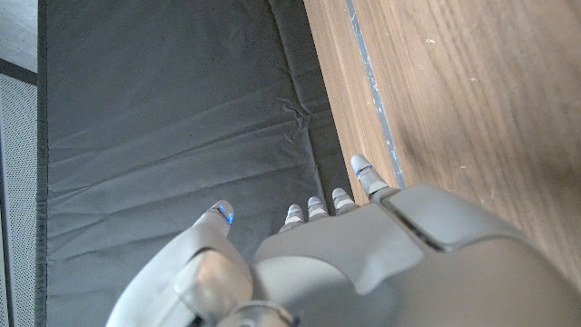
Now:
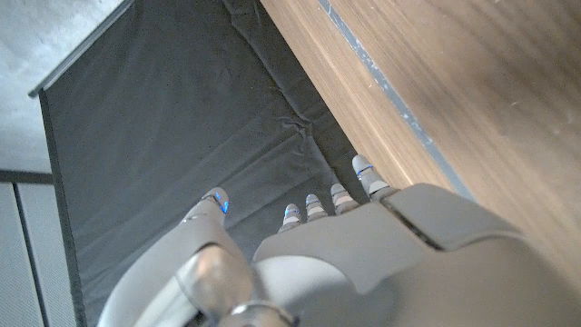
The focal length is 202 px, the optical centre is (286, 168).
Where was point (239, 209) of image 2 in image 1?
[219, 173]
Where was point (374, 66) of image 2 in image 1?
[375, 87]
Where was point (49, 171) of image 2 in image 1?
[34, 69]
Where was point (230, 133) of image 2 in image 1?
[230, 98]
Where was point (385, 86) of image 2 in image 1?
[379, 109]
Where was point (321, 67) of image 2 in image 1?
[333, 66]
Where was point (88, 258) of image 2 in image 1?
[60, 172]
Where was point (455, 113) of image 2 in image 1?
[423, 156]
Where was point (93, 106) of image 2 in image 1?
[95, 19]
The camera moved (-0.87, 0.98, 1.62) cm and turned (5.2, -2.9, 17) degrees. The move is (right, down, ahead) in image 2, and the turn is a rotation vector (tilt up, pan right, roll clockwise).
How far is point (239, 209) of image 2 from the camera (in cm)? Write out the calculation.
Same point in image 1: (219, 173)
Lens distortion: small
Corrected for the turn = (219, 173) rotated by (-5.2, 2.9, -17) degrees = (236, 209)
Shift in x = 236 − 239 = -3 px, too small to triangulate
Depth ≈ 50.2 cm
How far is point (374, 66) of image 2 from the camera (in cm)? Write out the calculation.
Same point in image 1: (375, 87)
Lens distortion: small, but non-square pixels can throw off triangulation
Depth ≈ 23.0 cm
